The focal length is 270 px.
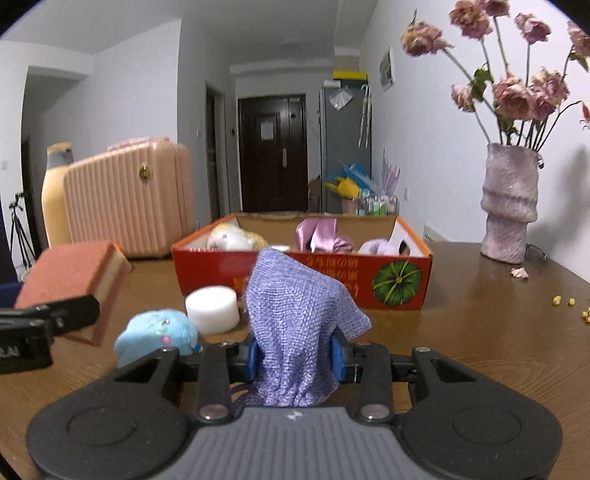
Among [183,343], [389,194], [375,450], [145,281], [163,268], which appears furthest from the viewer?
[389,194]

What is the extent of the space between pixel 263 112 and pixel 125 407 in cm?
502.2

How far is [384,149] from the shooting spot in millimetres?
2255

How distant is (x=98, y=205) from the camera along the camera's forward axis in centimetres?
46.0

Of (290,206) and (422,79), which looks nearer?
(422,79)

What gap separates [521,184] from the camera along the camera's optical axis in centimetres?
37.6

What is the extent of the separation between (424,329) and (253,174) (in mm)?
4800

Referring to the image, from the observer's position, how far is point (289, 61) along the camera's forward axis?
141.27 inches

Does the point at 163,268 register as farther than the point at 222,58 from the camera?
No

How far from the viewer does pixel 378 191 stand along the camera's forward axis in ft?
8.247

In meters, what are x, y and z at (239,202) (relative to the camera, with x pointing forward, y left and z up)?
(4.799, 1.013, 1.147)

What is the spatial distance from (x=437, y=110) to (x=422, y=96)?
0.255 metres

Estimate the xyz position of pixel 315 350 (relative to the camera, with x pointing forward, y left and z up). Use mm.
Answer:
(111, -8, -35)

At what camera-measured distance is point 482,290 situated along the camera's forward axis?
13.78 inches

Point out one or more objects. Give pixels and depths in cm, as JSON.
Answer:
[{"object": "blue plush toy", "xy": [157, 338], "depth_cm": 21.7}, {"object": "purple knit cloth", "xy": [299, 314], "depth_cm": 11.7}, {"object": "tabletop", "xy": [479, 332], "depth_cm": 25.7}, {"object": "orange cardboard box", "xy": [348, 275], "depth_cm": 31.0}]

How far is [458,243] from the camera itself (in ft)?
1.869

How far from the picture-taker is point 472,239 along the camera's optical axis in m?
0.943

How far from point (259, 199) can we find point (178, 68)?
9.590 feet
